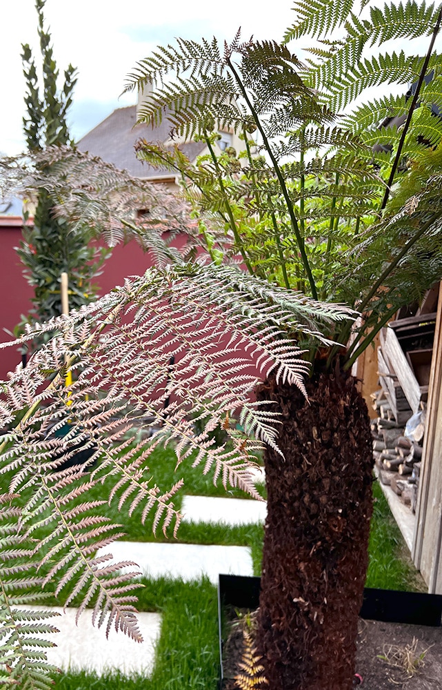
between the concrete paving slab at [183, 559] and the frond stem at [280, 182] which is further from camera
concrete paving slab

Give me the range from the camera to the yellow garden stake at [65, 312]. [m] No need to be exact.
3.46

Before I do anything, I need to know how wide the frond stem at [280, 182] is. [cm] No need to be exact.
1

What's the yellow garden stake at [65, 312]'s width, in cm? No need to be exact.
3

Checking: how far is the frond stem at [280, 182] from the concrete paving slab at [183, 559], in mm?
1832

